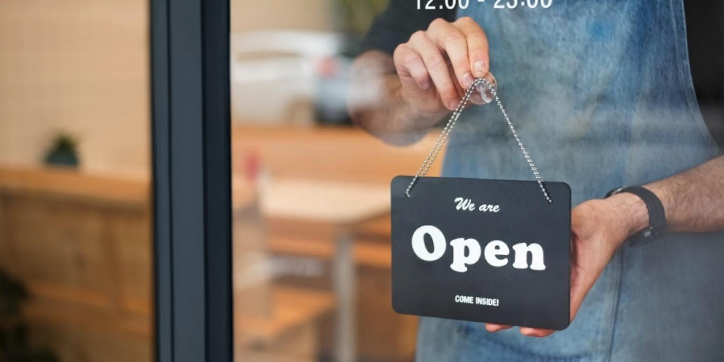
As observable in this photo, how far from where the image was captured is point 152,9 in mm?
1105

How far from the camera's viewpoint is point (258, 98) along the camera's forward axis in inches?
42.5

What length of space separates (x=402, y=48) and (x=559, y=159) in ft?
0.78

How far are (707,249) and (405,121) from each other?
38 centimetres

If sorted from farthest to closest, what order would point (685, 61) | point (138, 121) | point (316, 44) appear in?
point (138, 121) > point (316, 44) > point (685, 61)

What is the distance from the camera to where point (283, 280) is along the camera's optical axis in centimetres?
113

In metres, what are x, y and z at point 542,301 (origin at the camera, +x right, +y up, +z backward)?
(0.20, -0.14, -0.86)

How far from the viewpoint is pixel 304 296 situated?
3.66 ft

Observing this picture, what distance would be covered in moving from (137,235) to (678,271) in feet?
4.32

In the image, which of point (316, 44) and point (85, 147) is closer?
point (316, 44)

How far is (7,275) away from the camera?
1.76 metres

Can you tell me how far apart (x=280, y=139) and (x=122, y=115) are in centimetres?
77

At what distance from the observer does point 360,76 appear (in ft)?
3.25

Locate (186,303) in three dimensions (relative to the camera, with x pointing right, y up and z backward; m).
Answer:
(-0.25, -0.18, -1.11)

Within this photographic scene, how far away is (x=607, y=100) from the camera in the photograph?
33.8 inches

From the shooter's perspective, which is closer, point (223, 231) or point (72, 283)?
point (223, 231)

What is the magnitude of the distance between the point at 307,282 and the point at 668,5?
603mm

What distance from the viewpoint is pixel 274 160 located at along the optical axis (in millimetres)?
1077

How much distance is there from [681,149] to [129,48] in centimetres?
130

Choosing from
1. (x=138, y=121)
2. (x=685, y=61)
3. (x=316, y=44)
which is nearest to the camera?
(x=685, y=61)

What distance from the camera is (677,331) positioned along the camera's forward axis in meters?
0.86

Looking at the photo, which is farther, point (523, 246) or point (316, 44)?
point (316, 44)

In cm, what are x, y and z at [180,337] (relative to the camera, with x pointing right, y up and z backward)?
(-26, -23, -112)
